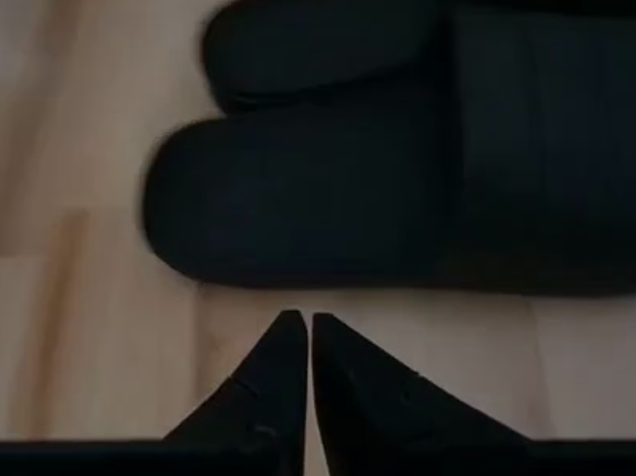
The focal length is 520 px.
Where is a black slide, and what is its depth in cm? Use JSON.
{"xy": [541, 166], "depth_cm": 16.9}
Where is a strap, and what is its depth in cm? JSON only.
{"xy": [577, 166], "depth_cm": 16.8}
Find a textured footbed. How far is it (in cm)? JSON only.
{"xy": [300, 198], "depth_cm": 22.1}
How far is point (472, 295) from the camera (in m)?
0.21
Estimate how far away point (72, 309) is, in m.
0.26
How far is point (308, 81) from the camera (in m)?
0.24
